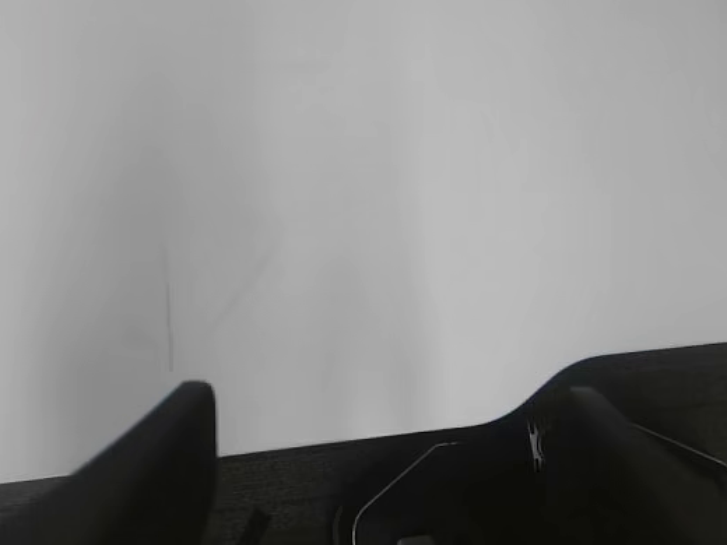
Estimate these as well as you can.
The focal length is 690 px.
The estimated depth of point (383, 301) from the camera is 313mm.
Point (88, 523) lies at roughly 78mm from the camera.
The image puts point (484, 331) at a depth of 312mm.
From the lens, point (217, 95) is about 329mm away.
